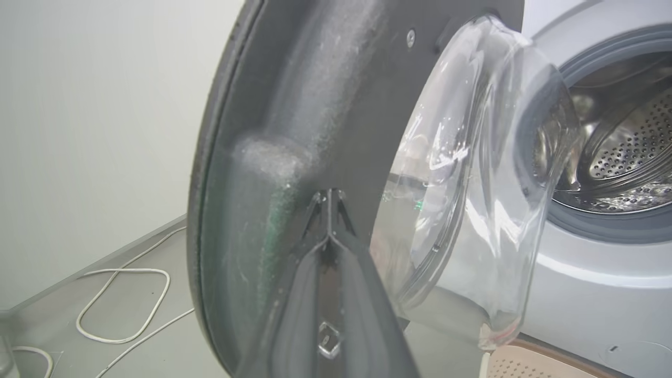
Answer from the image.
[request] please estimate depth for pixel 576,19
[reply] 0.351 meters
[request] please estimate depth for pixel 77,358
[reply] 0.555 meters
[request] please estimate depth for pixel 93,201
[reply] 0.709 meters
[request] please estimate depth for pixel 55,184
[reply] 0.643 meters
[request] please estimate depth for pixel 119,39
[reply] 0.606 meters
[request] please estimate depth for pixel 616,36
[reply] 0.338 meters
